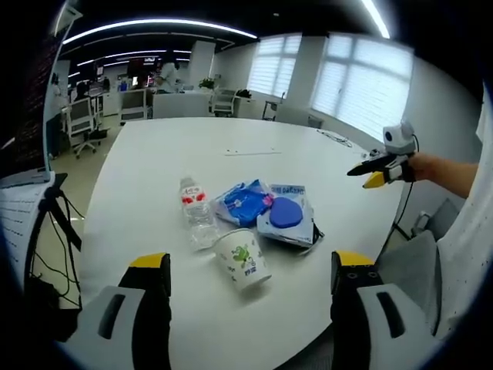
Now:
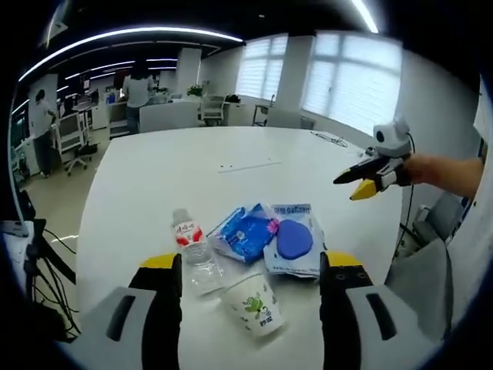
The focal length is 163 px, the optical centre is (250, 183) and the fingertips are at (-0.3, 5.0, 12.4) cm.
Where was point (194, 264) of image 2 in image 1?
[195, 222]
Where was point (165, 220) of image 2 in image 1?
[171, 190]
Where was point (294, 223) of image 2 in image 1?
[288, 200]
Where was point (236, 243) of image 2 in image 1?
[233, 208]
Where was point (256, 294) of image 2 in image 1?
[245, 245]
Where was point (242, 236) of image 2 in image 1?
[239, 204]
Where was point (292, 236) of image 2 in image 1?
[284, 210]
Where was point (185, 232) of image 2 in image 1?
[190, 193]
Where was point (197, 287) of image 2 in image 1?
[196, 243]
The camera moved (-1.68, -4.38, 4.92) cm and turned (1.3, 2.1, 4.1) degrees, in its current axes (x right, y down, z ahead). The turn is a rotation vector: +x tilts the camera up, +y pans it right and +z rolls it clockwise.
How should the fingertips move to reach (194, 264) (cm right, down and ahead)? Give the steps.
Match in image 1: (195, 222)
Lens distortion: too large to triangulate
Estimated depth ~ 20.8 cm
Right of the camera ~ -8.3 cm
Down from the camera ~ 11.8 cm
From the fingertips = (right, down, depth) - fingertips = (-8.3, 11.8, 20.8) - (-0.3, 5.0, 12.4) = (-8.0, 6.8, 8.4) cm
Between the fingers? no
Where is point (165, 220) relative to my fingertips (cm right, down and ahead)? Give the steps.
Match in image 1: (171, 190)
Lens distortion: too large to triangulate
Estimated depth ~ 31.3 cm
Right of the camera ~ -18.7 cm
Down from the camera ~ 8.1 cm
From the fingertips = (right, down, depth) - fingertips = (-18.7, 8.1, 31.3) - (-0.3, 5.0, 12.4) = (-18.4, 3.1, 18.9) cm
Between the fingers? no
